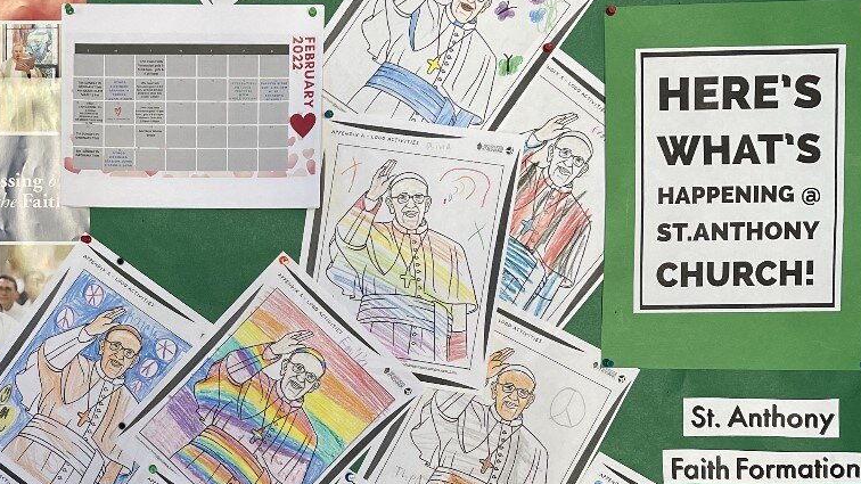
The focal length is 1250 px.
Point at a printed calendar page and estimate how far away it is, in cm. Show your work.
Location: (193, 106)
Edges: (64, 106), (318, 106)
Apparent span = 318 - 64 = 254 px
Physical span: about 27.2 cm
Distance = focal length * physical span / apparent span = 1250 * 27.2 / 254 = 133.9 cm
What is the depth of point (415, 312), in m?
1.35
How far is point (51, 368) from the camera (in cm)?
136.1
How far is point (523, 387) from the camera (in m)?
1.36
